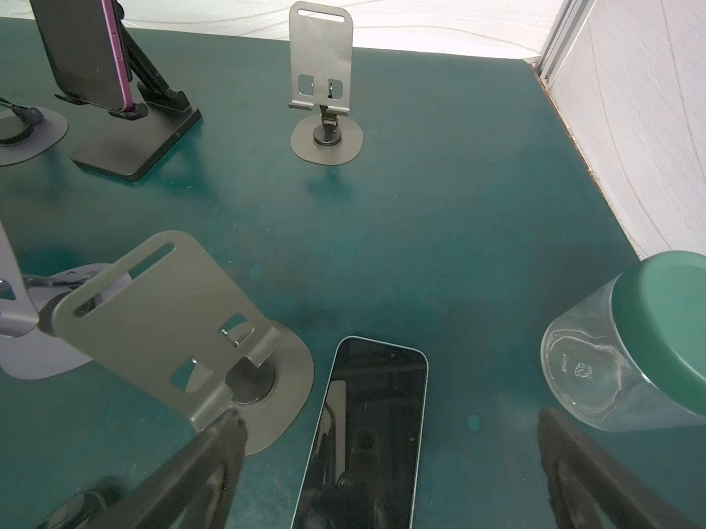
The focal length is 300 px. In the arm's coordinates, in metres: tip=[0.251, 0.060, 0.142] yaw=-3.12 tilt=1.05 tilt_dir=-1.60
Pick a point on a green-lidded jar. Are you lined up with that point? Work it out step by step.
Green-lidded jar: at (669, 348)
Where the gripper would land if lowered straight down: (369, 445)
Offset right in the image ≈ 0.139 m
Offset up in the image ≈ 0.033 m
Image right, in the arm's axes = (cos(yaw), sin(yaw)) = (cos(-3.12), sin(-3.12)) = (-1.000, -0.022)
Image up, in the arm's axes = (-sin(yaw), cos(yaw)) = (0.022, -1.000)
Move = offset right * image right + offset up * image up = 0.139 * (-1.000, -0.022) + 0.033 * (0.022, -1.000) = (-0.138, -0.036) m
Goal = tip + move = (0.251, 0.060) + (-0.138, -0.036) = (0.113, 0.024) m
Distance to move = sqrt((-0.138)^2 + (-0.036)^2) = 0.143 m
Lined up (within 0.02 m)? 0.143 >= 0.02, so no
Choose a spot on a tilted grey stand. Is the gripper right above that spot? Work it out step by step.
Tilted grey stand: at (173, 329)
Where the gripper would land if lowered straight down: (369, 445)
Offset right in the image ≈ -0.100 m
Offset up in the image ≈ 0.041 m
Image right, in the arm's axes = (cos(yaw), sin(yaw)) = (cos(-3.12), sin(-3.12)) = (-1.000, -0.022)
Image up, in the arm's axes = (-sin(yaw), cos(yaw)) = (0.022, -1.000)
Move = offset right * image right + offset up * image up = -0.100 * (-1.000, -0.022) + 0.041 * (0.022, -1.000) = (0.101, -0.039) m
Goal = tip + move = (0.251, 0.060) + (0.101, -0.039) = (0.352, 0.021) m
Distance to move = sqrt(0.101^2 + (-0.039)^2) = 0.108 m
Lined up (within 0.02 m)? 0.108 >= 0.02, so no
